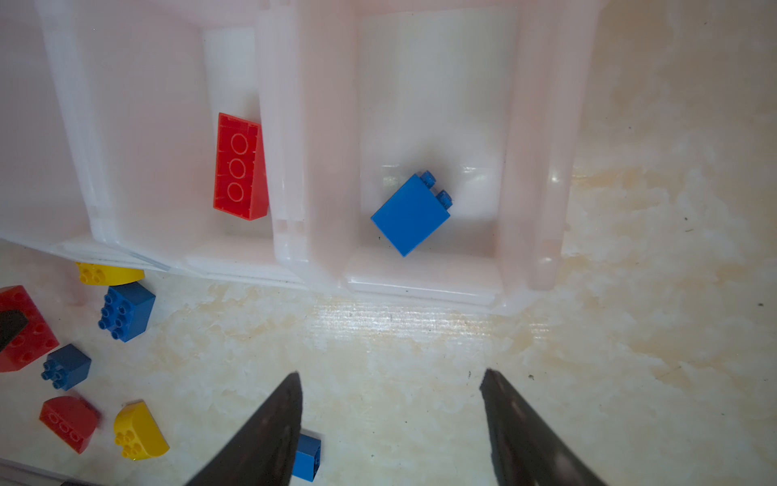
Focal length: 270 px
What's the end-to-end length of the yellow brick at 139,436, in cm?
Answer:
5.9
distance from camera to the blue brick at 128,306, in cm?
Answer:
25.8
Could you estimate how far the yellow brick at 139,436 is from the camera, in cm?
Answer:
30.3
